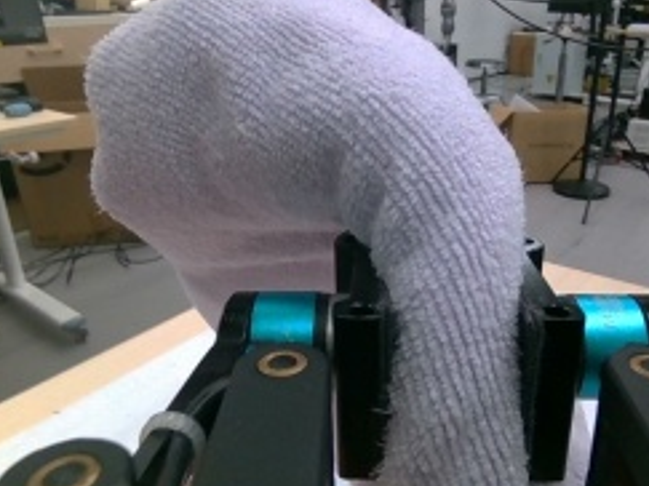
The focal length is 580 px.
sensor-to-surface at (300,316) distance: 0.08 meters
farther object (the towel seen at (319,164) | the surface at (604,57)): The surface at (604,57)
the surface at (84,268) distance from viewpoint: 2.17 meters
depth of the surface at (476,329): 0.08 meters
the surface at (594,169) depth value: 2.85 meters
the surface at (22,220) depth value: 2.39 meters
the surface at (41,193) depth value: 2.24 meters
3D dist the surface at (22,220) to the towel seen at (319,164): 2.59 meters
